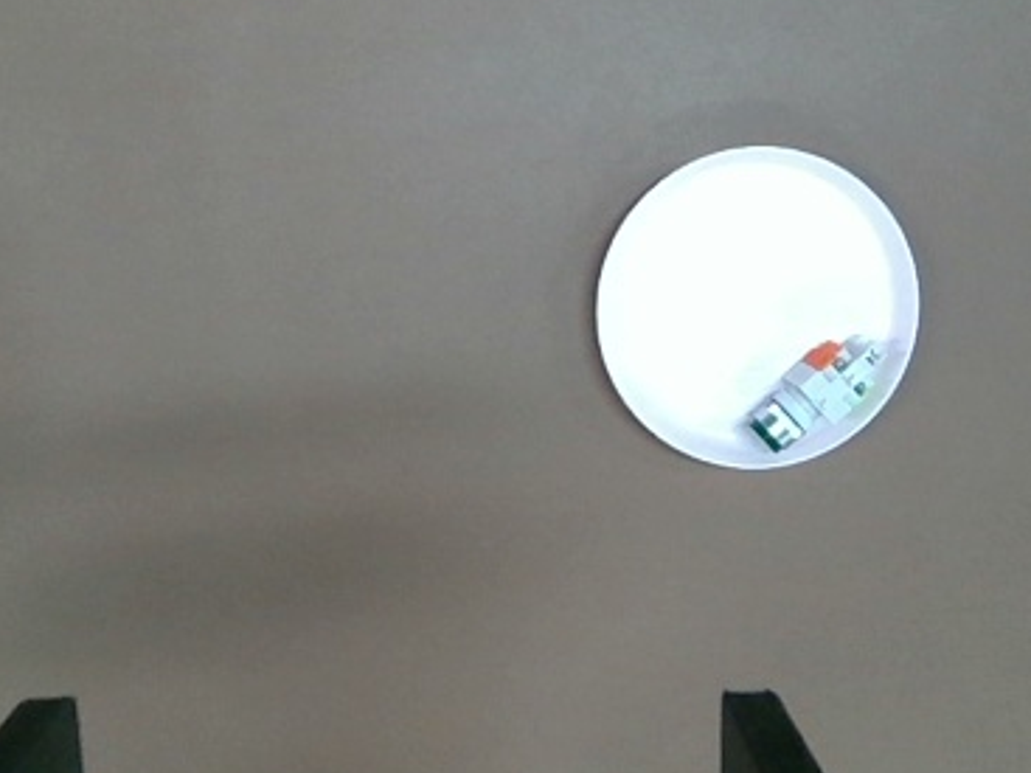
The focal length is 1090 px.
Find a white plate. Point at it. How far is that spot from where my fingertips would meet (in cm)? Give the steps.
Where the fingertips would meet: at (401, 715), depth ≈ 16.4 cm
White plate: at (757, 257), depth ≈ 62.8 cm
Ahead = object depth − fingertip depth = 62.8 − 16.4 = 46.4 cm
Right of the fingertips ≈ 17.5 cm
Down from the fingertips ≈ -9.6 cm
Distance = √(ahead² + right² + down²) = √(46.4² + 17.5² + (-9.6)²) = 50.5 cm
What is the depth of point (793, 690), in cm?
66.1
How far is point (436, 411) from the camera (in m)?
0.644
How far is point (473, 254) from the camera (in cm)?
63.5
